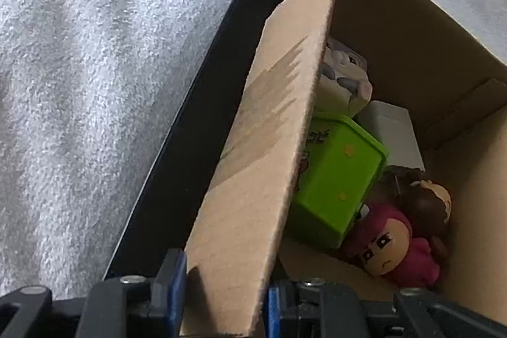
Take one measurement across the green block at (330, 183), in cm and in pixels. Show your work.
True span ~ 6.2 cm
Endpoints: (308, 242), (354, 123)
Span in pixels = sqrt((354 - 308)**2 + (242 - 123)**2) = 128 px
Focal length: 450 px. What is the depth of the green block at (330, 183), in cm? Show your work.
Distance from the camera = focal length * true span / span in pixels = 450 * 6.2 / 128 = 21.8 cm
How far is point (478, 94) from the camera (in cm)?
25.4
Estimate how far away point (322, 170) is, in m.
0.202
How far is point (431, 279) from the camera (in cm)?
23.0
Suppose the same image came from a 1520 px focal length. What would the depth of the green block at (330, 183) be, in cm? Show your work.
Distance from the camera = focal length * true span / span in pixels = 1520 * 6.2 / 128 = 73.6 cm
